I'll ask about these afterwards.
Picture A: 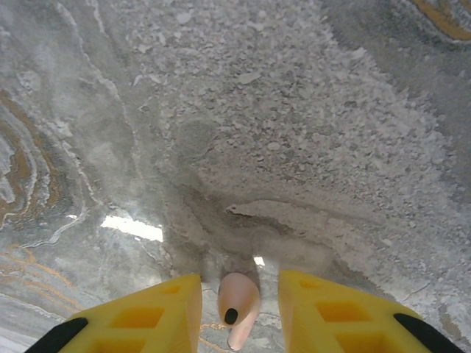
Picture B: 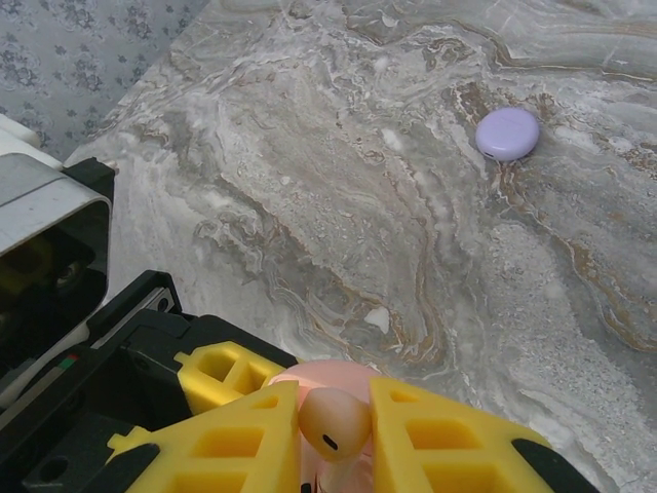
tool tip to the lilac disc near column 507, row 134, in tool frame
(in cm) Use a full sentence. Reaching the lilac disc near column 507, row 134 means the fingers travel 14.7 centimetres to the right, 1.6 centimetres up and 26.9 centimetres forward.
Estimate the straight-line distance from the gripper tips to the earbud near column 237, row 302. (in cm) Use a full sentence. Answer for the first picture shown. The gap from the gripper tips to the earbud near column 237, row 302 is around 0.6 centimetres.
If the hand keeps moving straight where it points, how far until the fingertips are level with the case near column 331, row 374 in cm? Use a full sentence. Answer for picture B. The along-axis distance from the fingertips to the case near column 331, row 374 works out to 1.5 centimetres.
